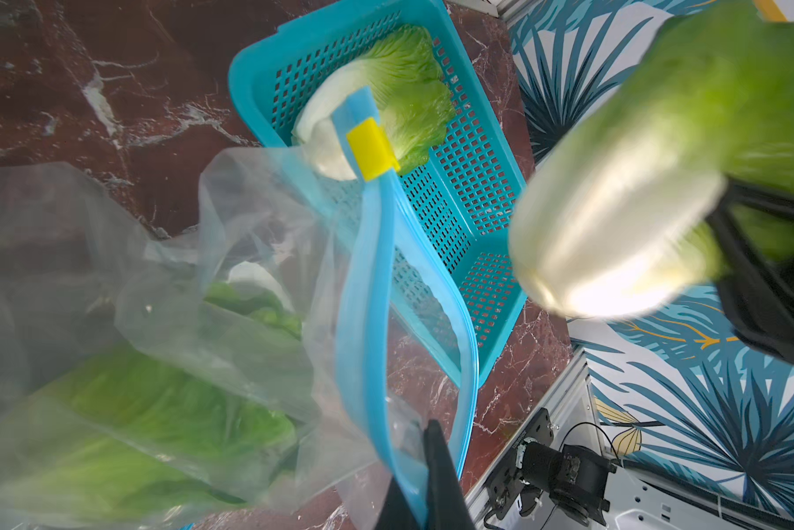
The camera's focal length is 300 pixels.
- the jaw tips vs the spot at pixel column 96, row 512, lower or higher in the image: higher
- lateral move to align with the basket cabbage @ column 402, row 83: left by 21 millimeters
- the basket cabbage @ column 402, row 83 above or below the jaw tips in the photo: above
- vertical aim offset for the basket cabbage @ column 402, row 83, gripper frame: up by 106 millimeters
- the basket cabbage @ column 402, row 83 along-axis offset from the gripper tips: 291 millimeters
